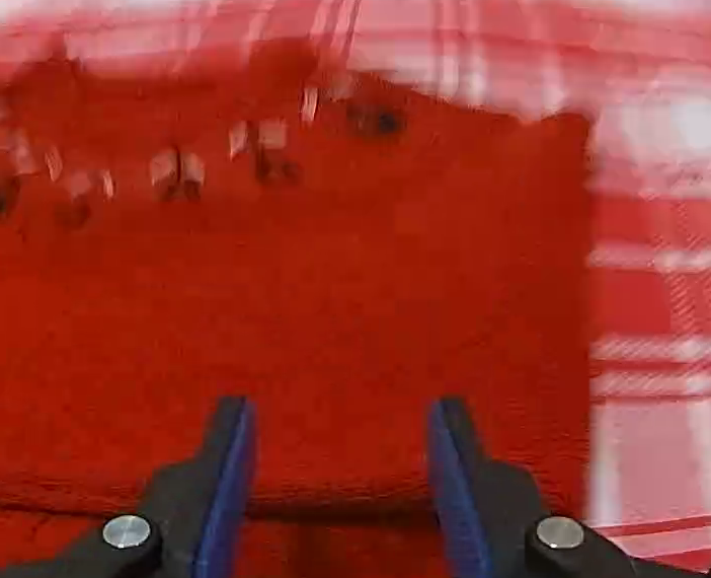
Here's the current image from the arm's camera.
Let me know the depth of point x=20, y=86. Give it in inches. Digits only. 11.7
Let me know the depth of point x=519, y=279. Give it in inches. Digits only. 7.5
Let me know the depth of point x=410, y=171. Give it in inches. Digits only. 9.2
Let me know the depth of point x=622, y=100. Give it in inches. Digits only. 10.9
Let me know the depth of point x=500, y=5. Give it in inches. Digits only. 13.3
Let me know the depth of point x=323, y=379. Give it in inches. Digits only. 7.0
